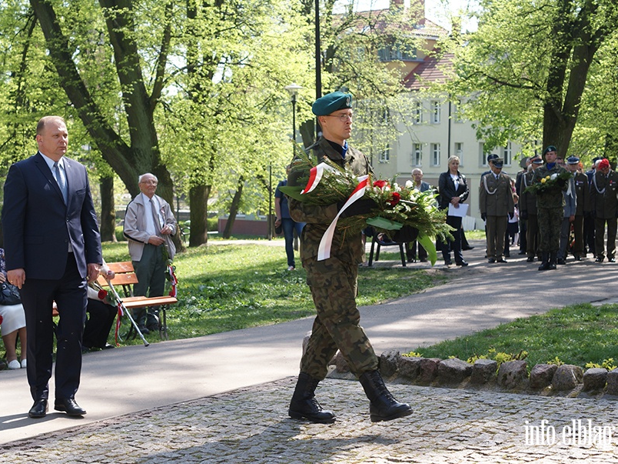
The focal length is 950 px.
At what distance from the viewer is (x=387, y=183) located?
6.62 meters

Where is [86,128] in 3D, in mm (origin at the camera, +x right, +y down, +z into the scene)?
(-6619, -3064, 28297)

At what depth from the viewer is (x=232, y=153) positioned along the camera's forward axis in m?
30.8

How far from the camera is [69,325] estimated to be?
7.24 metres

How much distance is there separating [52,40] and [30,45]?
265cm

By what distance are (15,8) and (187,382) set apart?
24480 millimetres

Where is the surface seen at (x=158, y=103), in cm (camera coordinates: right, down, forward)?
(-465, -397, 2946)

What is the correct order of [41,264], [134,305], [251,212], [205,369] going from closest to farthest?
[41,264], [205,369], [134,305], [251,212]

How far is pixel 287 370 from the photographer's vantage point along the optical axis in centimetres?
884

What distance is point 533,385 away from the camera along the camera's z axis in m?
7.43

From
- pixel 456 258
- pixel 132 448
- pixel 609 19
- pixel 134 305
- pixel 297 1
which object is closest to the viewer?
pixel 132 448

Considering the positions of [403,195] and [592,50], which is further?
[592,50]

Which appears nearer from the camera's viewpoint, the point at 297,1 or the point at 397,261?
the point at 397,261

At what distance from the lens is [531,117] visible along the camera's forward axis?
34.3 meters

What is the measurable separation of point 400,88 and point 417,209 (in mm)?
38375

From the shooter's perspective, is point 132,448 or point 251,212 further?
point 251,212

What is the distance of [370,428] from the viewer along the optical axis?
6411 mm

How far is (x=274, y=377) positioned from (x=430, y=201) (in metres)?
2.59

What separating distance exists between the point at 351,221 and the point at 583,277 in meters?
11.4

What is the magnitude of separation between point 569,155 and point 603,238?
1992 cm

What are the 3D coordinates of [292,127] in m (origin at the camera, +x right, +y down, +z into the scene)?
(-0.61, -3.83, 34.90)

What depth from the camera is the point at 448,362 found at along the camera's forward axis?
794cm

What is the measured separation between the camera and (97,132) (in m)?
27.1
